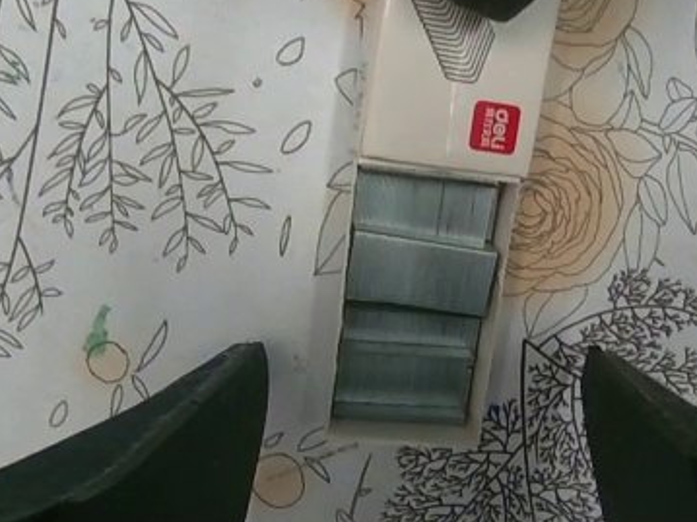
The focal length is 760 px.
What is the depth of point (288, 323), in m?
0.151
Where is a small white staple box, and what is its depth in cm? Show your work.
Position in the image: (453, 76)
Edges: (360, 135), (530, 153)
Span in the image = √((530 − 360)² + (153 − 135)²) = 171 px
True span ≈ 3.0 cm
Depth = focal length × true span ÷ span in the image = 760 × 3.0 ÷ 171 = 13.3 cm
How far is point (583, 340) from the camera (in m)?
0.162
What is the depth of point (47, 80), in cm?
13.4
